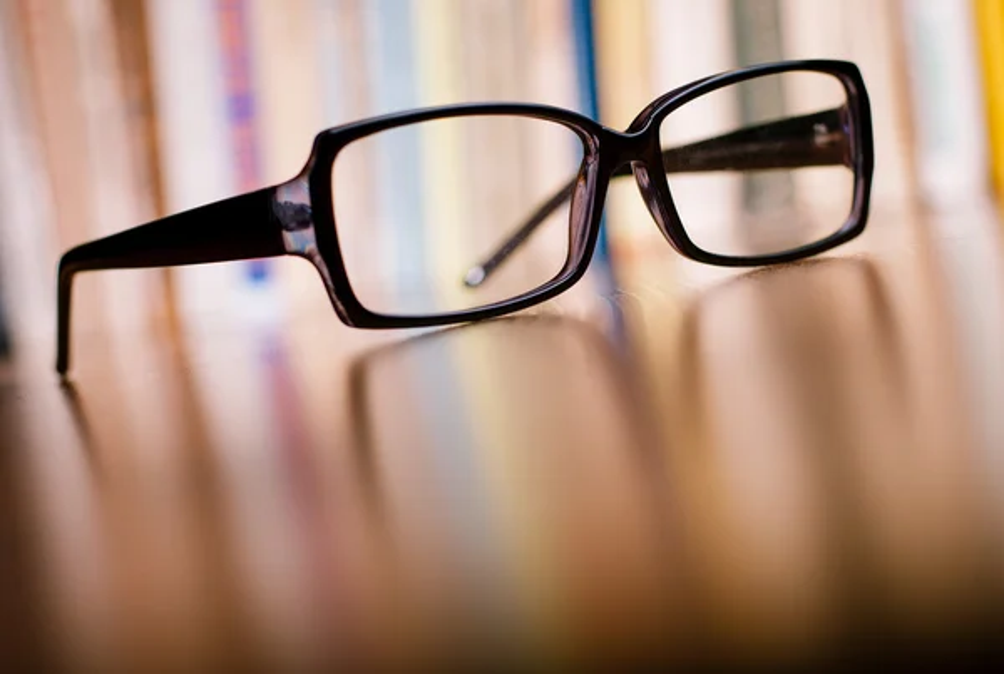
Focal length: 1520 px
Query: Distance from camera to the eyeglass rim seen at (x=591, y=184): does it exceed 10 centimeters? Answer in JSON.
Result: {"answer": true}
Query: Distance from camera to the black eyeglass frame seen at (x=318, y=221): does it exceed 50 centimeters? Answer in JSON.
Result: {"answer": false}
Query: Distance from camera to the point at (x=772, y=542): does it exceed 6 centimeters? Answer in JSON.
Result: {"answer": true}
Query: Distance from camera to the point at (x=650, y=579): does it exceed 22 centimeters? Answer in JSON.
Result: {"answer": false}
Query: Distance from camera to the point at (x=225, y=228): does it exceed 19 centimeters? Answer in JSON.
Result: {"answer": true}
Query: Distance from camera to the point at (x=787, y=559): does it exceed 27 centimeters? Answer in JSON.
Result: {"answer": false}
